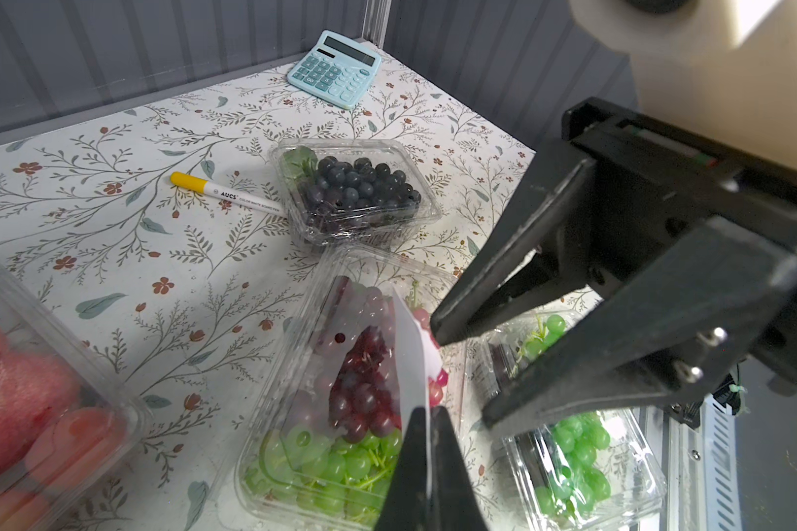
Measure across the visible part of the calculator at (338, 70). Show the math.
Real size ≈ 12.2 cm
Edges: (306, 54), (369, 86)
Size in the image = sqrt((369 - 306)^2 + (86 - 54)^2) = 71 px
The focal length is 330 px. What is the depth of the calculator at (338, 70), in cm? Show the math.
Depth = focal length * real size / size in the image = 330 * 12.2 / 71 = 56.7 cm
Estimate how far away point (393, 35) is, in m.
0.80
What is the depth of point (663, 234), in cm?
10.0
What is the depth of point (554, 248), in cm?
13.2
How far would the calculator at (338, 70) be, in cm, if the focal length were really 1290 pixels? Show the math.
Depth = focal length * real size / size in the image = 1290 * 12.2 / 71 = 221.7 cm
